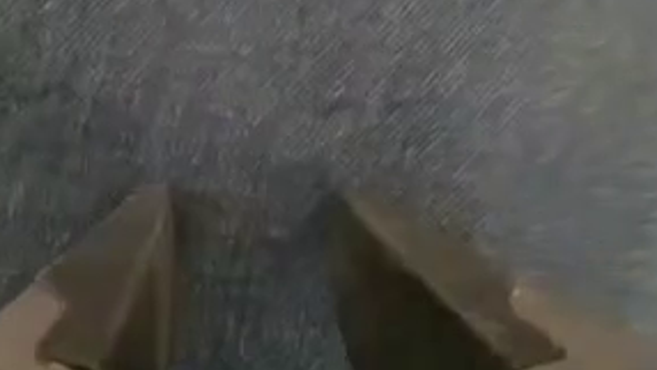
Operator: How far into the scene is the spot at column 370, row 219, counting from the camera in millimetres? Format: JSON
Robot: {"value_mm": 96}
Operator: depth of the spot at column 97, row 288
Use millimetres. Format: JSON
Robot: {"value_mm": 72}
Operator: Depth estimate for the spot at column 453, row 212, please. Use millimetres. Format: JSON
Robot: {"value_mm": 125}
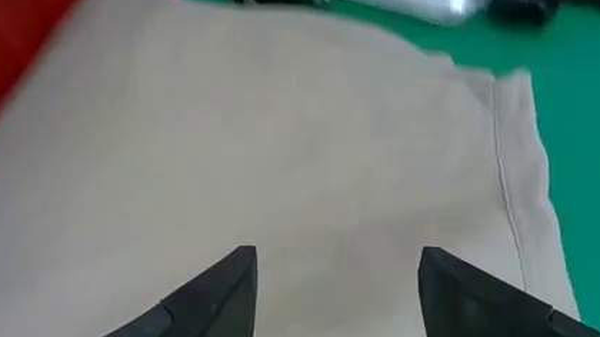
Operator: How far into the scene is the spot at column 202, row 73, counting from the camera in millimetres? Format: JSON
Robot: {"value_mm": 283}
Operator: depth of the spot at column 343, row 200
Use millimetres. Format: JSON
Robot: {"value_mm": 245}
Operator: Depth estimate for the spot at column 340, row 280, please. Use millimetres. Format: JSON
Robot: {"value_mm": 221}
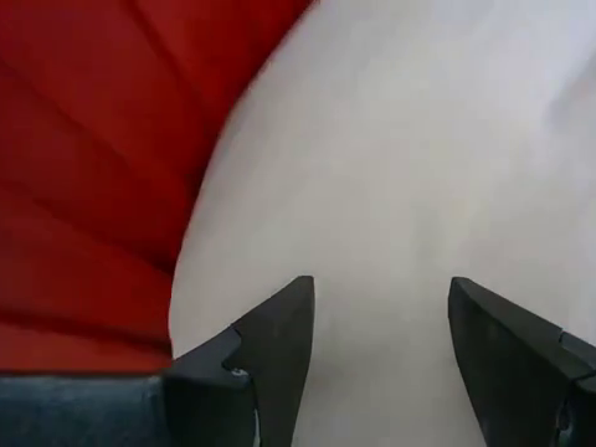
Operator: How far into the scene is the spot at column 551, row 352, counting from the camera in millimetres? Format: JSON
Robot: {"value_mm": 61}
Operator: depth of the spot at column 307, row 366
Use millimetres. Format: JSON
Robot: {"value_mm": 95}
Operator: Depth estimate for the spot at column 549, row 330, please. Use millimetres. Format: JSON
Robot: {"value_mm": 68}
